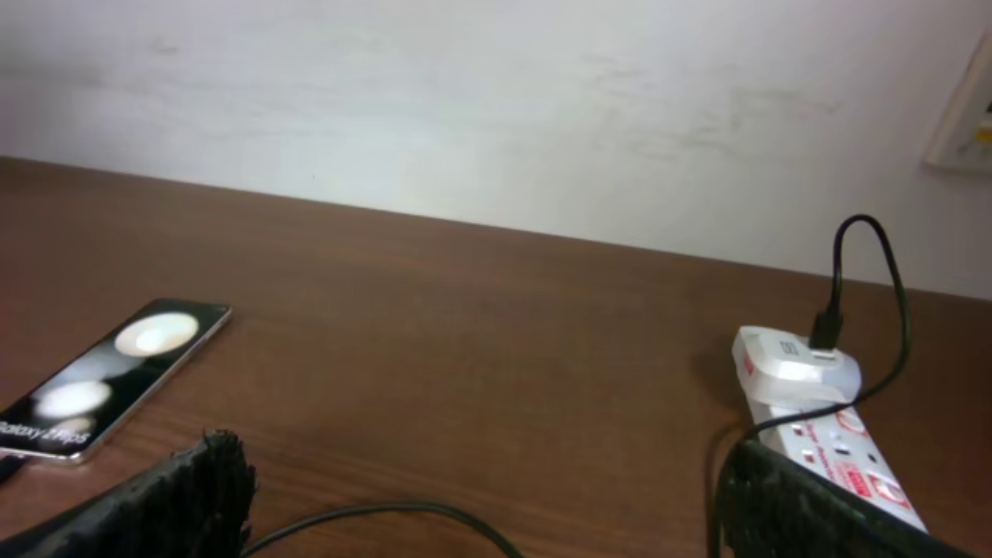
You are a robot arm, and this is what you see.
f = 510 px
**From the wrist camera view, is the phone on the gripper's left side? (Y/N)**
Y

**how much further does the gripper need to advance to be level with the phone
Round it.**
17 centimeters forward.

